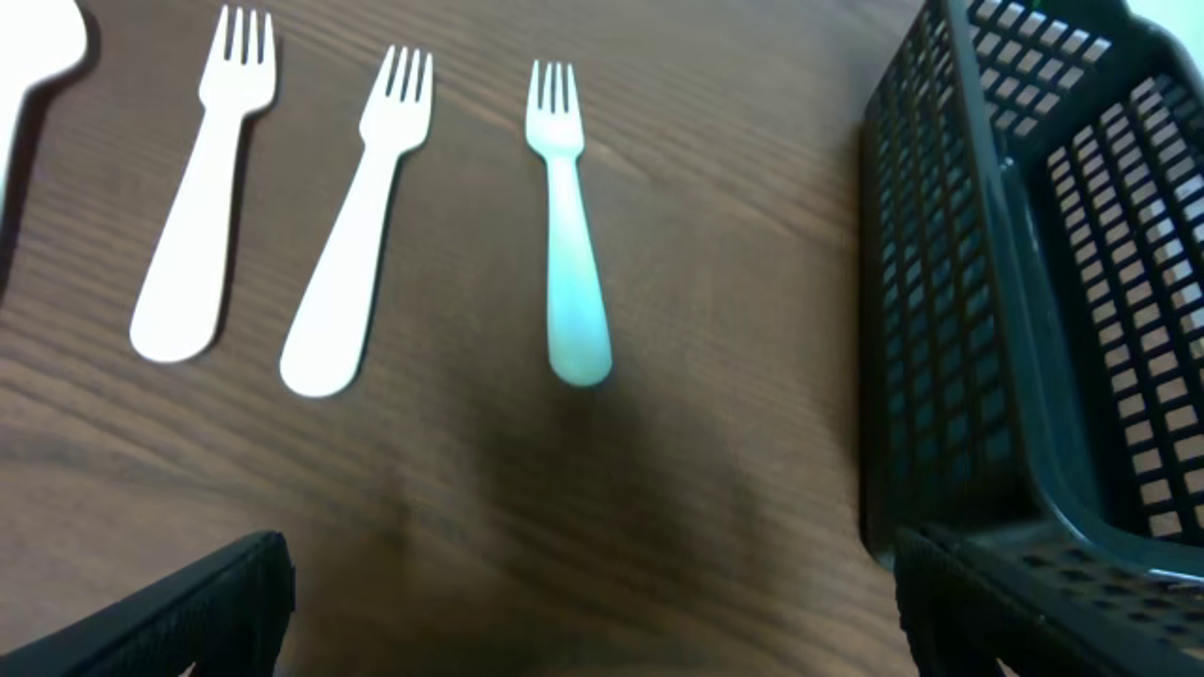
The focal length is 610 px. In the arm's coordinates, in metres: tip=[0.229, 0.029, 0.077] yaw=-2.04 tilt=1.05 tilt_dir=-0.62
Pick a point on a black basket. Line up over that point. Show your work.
Black basket: at (1035, 132)
Where the gripper would land: (518, 631)
Error right in the picture ≈ 0.260 m
Error up in the picture ≈ 0.255 m
Picture right, in the arm's axes = (cos(yaw), sin(yaw)) = (cos(-2.04), sin(-2.04)) = (-0.452, -0.892)
Picture up, in the arm's axes = (-sin(yaw), cos(yaw)) = (0.892, -0.452)
Move = error right · picture right + error up · picture up = 0.260 · (-0.452, -0.892) + 0.255 · (0.892, -0.452) = (0.110, -0.347) m
New position = tip + move = (0.229, 0.029) + (0.110, -0.347) = (0.339, -0.318) m
Length of the move = √(0.110² + (-0.347)²) = 0.364 m
Lined up before the move (within 0.02 m)? 0.364 ≥ 0.02, so no
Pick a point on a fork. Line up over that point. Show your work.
Fork: at (328, 335)
Where the gripper would land: (518, 631)
Error right in the picture ≈ -0.070 m
Error up in the picture ≈ 0.085 m
Picture right, in the arm's axes = (cos(yaw), sin(yaw)) = (cos(-2.04), sin(-2.04)) = (-0.452, -0.892)
Picture up, in the arm's axes = (-sin(yaw), cos(yaw)) = (0.892, -0.452)
Move = error right · picture right + error up · picture up = -0.070 · (-0.452, -0.892) + 0.085 · (0.892, -0.452) = (0.107, 0.024) m
New position = tip + move = (0.229, 0.029) + (0.107, 0.024) = (0.336, 0.053) m
Length of the move = √(0.107² + 0.024²) = 0.110 m
Lined up before the move (within 0.02 m)? 0.110 ≥ 0.02, so no
